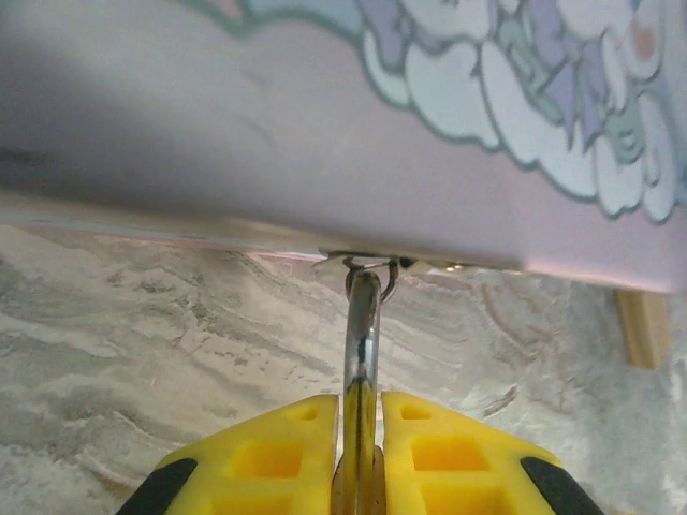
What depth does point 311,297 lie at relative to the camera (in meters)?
0.115

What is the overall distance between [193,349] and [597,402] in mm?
225

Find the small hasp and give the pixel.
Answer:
(364,264)

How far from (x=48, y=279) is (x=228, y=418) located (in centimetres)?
4.9

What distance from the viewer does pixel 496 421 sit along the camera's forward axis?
170mm

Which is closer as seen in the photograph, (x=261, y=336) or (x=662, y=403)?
(x=261, y=336)

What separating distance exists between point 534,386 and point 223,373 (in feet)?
0.479

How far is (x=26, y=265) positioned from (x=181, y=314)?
0.099 ft

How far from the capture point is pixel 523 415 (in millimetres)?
182

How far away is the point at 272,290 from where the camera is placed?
0.354ft

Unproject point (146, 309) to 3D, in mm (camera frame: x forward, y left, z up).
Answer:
(90, 43, -11)

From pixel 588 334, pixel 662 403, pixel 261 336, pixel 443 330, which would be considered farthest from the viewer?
pixel 662 403

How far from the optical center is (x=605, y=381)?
0.236m

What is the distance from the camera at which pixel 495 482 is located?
2.22 inches

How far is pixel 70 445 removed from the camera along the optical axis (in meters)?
0.081

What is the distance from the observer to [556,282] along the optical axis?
0.200m

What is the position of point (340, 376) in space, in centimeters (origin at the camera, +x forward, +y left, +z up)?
(12.1, 0.2, -3.4)

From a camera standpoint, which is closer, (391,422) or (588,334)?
(391,422)
